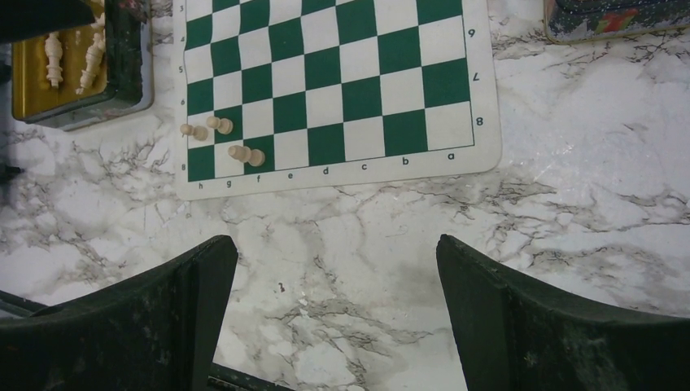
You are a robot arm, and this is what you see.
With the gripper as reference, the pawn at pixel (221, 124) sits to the left.
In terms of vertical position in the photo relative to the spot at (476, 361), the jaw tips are further up.
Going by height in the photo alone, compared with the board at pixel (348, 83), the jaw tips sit lower.
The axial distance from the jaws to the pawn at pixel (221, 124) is 0.21 m.
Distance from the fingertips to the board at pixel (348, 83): 0.21 m.
